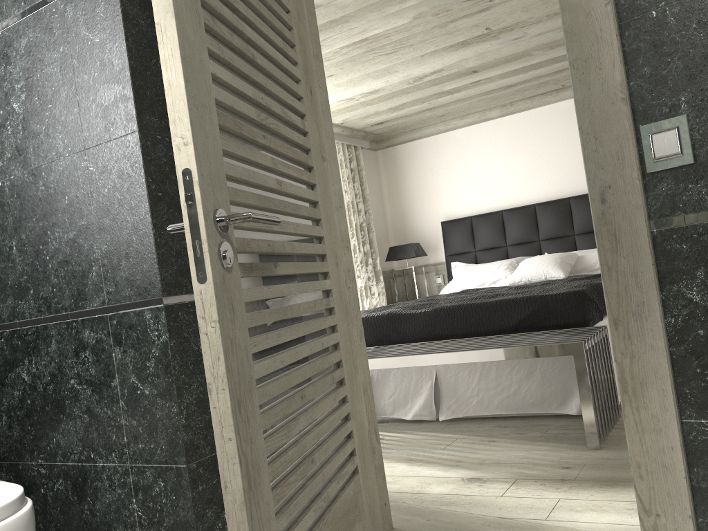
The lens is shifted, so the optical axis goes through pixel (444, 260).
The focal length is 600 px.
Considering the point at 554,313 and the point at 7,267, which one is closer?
the point at 7,267

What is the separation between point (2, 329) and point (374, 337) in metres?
2.41

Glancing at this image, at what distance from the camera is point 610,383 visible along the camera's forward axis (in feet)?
11.7

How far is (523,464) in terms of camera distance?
3057 millimetres

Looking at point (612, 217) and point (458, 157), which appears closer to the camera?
point (612, 217)

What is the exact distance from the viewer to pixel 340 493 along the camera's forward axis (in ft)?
6.70

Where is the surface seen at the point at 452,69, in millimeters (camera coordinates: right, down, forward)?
(72, -1703, 5373)

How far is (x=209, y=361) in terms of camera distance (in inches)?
54.6

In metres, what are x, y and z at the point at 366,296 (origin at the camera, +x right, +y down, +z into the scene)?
(-0.90, 0.41, 6.96)

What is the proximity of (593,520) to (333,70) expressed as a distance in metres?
3.97

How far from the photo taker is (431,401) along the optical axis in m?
4.20

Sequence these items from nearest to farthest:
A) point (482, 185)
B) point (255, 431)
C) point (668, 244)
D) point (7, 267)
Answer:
point (255, 431)
point (668, 244)
point (7, 267)
point (482, 185)

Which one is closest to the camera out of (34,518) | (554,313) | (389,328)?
(34,518)

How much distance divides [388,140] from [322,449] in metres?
6.07

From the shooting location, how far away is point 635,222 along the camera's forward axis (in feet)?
5.45

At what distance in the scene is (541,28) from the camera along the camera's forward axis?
471cm

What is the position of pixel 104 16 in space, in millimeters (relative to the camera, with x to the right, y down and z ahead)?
(-1138, -816, 2021)

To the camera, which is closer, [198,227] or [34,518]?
[198,227]

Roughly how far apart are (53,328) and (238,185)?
116 centimetres

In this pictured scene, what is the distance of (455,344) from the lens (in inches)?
149

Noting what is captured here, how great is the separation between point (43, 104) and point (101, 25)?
0.42 m

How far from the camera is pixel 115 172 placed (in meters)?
2.04

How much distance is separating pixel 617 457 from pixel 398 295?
5.04 metres
